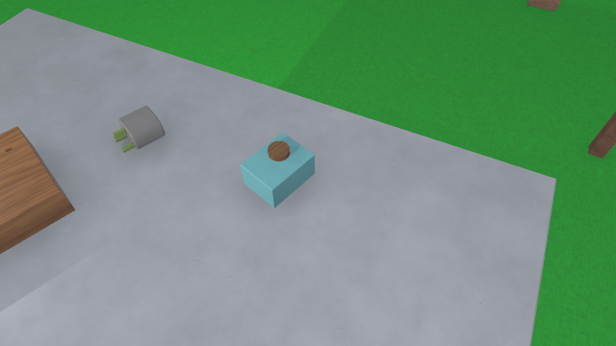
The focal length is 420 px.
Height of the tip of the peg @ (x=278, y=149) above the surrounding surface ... 0.7cm
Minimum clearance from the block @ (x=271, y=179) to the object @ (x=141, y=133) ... 12.9cm
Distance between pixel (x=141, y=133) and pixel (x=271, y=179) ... 18.3cm
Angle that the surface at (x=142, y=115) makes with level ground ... 0°
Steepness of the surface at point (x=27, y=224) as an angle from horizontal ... 90°
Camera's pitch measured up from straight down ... 37°
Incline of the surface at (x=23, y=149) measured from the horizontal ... 1°
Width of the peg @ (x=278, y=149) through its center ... 2.5cm
